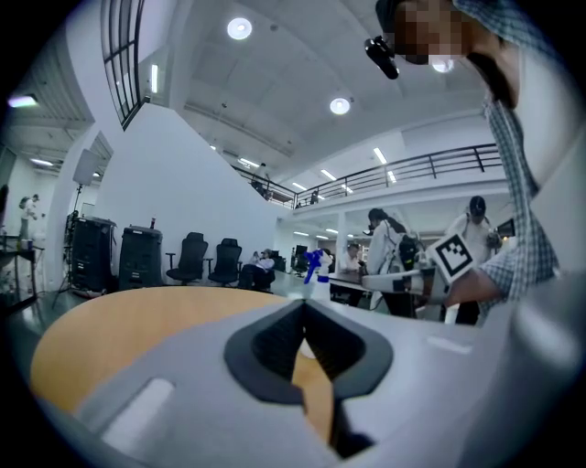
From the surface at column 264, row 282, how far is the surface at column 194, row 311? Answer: ~238.7 centimetres
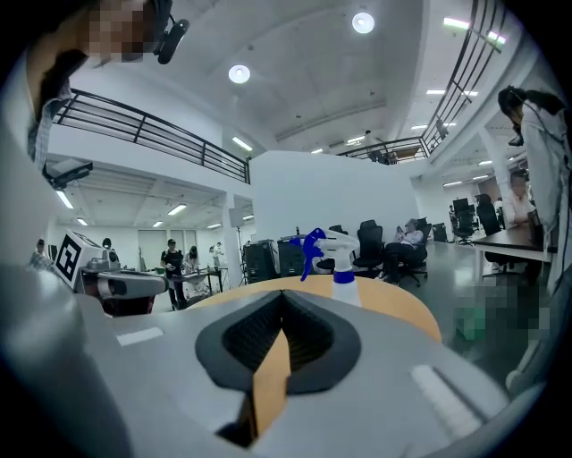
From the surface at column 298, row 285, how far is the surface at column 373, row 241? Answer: ~187.7 centimetres
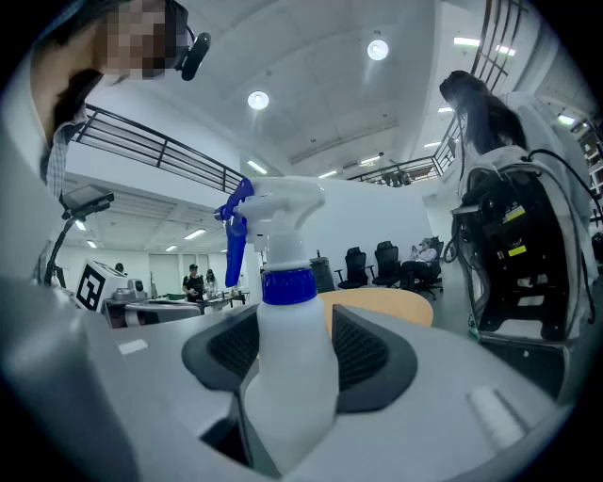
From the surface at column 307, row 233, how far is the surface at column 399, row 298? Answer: ~286.7 centimetres
